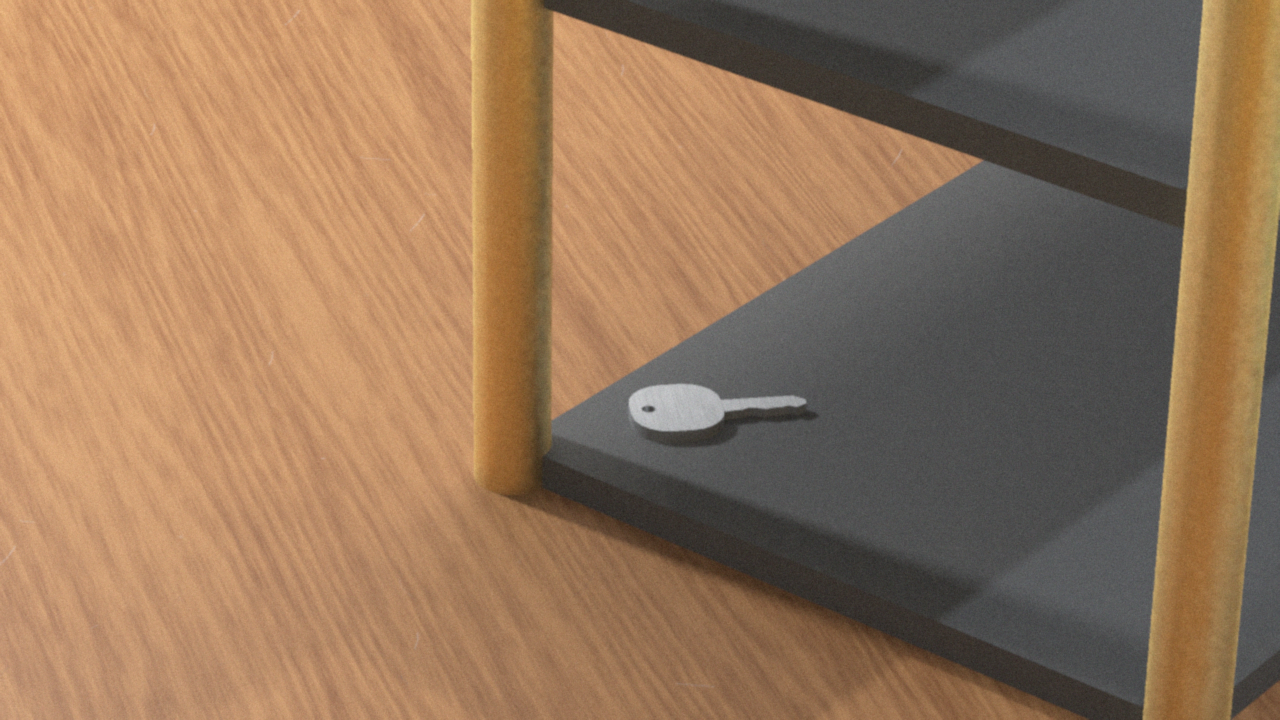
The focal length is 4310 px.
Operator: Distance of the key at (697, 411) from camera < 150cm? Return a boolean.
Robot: true
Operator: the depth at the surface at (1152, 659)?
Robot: The camera is 107cm from the surface at (1152, 659).
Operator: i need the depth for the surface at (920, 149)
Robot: 139cm.
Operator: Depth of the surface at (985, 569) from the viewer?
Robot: The surface at (985, 569) sits about 115cm away.
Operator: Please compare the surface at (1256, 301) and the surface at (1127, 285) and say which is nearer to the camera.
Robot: The surface at (1256, 301) is closer to the camera.
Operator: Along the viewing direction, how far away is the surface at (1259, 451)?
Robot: Roughly 121cm from the viewpoint.
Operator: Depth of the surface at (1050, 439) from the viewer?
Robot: Approximately 121cm.
